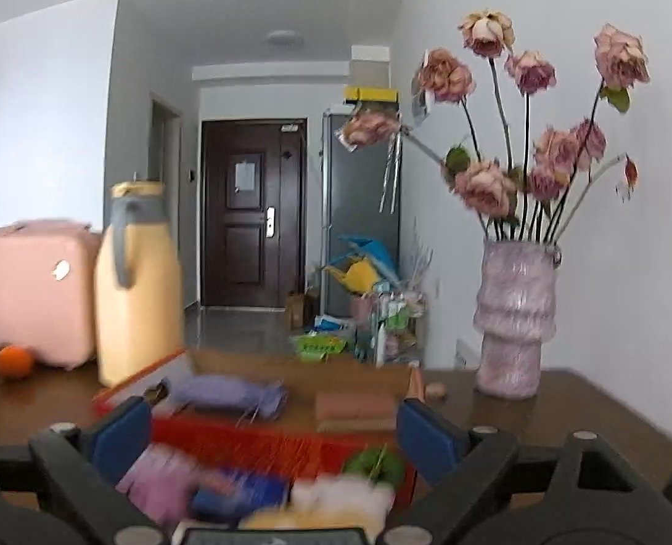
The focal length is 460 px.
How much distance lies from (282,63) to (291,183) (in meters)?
1.33

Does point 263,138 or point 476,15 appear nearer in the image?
point 476,15

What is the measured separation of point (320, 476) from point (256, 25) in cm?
393.8

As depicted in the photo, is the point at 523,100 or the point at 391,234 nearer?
the point at 523,100

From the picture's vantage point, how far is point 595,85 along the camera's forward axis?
0.73 metres

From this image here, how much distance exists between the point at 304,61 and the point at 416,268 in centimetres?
291.7

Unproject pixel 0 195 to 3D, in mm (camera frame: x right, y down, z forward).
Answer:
(-2410, -603, 2662)

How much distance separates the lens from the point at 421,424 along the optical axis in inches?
5.01

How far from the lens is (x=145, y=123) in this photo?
132.06 inches

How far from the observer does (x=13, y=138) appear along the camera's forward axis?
2.62 m

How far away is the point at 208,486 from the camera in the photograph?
33.9cm

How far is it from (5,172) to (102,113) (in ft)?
2.96

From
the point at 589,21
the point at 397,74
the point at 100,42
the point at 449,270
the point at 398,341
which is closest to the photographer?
the point at 589,21

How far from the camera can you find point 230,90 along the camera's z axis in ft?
15.70

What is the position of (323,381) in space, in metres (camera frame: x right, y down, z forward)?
(-0.015, 0.147, 0.610)

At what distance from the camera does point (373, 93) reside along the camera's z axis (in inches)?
131.67

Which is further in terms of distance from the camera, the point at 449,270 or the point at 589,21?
the point at 449,270

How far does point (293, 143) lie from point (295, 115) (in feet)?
1.06

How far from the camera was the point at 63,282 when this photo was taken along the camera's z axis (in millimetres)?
654

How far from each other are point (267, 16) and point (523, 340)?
355.3 centimetres

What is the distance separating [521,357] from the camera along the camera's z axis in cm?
66.4

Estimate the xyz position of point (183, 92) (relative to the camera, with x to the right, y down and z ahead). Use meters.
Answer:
(-1.510, -1.868, 4.264)

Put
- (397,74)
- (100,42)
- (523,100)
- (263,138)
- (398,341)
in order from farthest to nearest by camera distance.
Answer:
(263,138) > (397,74) > (100,42) > (398,341) > (523,100)
